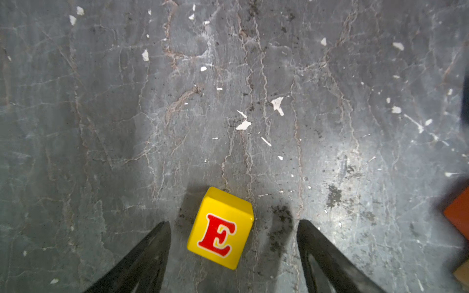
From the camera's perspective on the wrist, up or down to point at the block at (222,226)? up
